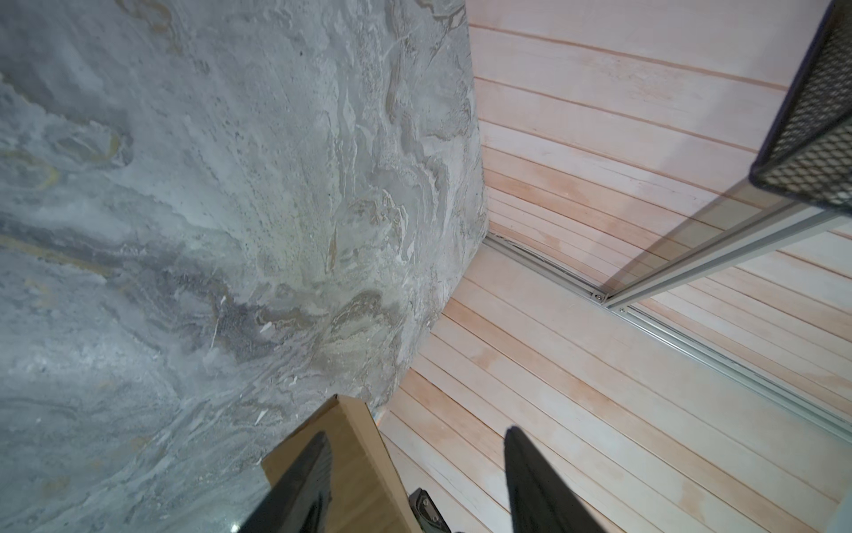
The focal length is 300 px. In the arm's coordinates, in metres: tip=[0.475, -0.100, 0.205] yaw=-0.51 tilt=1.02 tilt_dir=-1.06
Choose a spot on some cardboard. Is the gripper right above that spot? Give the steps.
Cardboard: at (368, 506)
Where the gripper would land: (124, 202)
Gap right in the image ≈ -0.024 m (as if seen from straight overhead; perspective puts the point's pixel right of the landing spot)
Gap up in the image ≈ -0.097 m
Image right, in the arm's axes = (cos(yaw), sin(yaw)) = (cos(-0.51), sin(-0.51)) = (0.873, -0.488)
Image up, in the arm's axes = (-sin(yaw), cos(yaw)) = (0.488, 0.873)
Move = gap right · image right + gap up · image up = -0.024 · (0.873, -0.488) + (-0.097) · (0.488, 0.873) = (-0.068, -0.073) m
Goal = tip + move = (0.475, -0.100) + (-0.068, -0.073) = (0.407, -0.173) m
Distance to move = √((-0.068)² + (-0.073)²) = 0.100 m
Lined up (within 0.02 m)? 0.100 ≥ 0.02, so no
